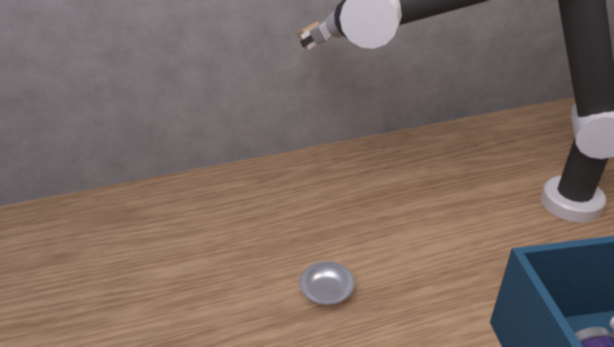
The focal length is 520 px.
Prompt: camera to the bowl at (326, 283) distance pls
Response: 89.8 centimeters.

Prompt: Is it more than 60 centimeters from the camera to the spot at pixel (281, 217)? (Y/N)
Response: Y.

Prompt: Range to the spot at pixel (350, 22)?
Response: 75.6 centimeters.

Prompt: what is distance between the bowl at (326, 283) and the spot at pixel (350, 22)
Response: 43.8 centimeters.

Prompt: what's the real distance the spot at pixel (90, 3) to the spot at pixel (613, 140)
Response: 94.3 centimeters.

